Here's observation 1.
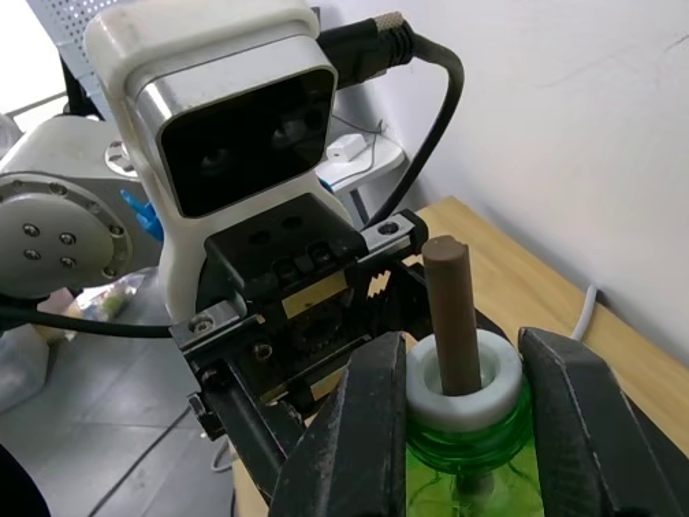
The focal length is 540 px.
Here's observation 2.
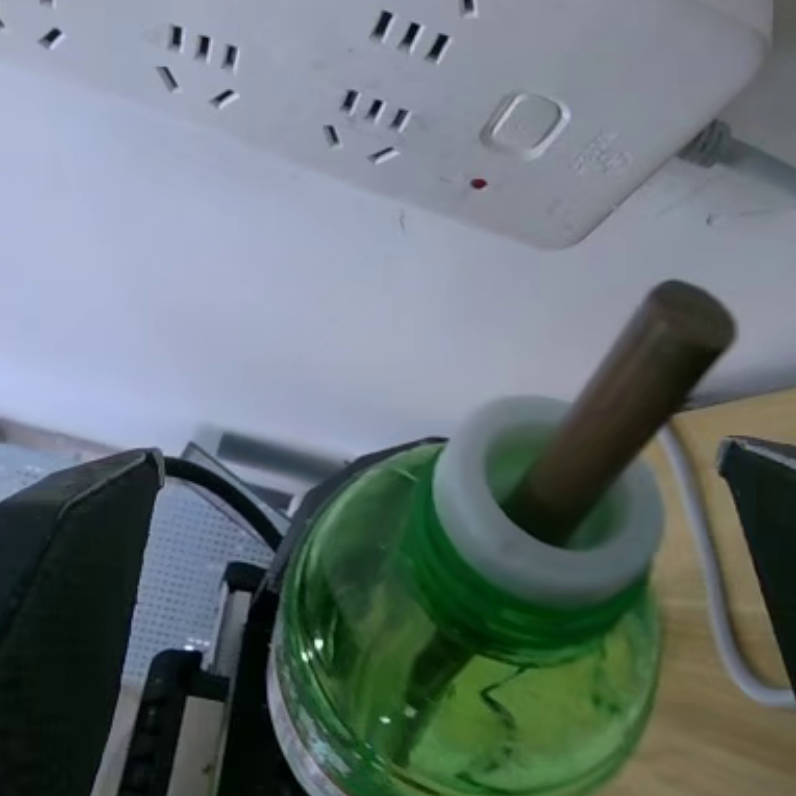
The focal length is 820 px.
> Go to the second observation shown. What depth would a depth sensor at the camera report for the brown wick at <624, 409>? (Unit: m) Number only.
0.069
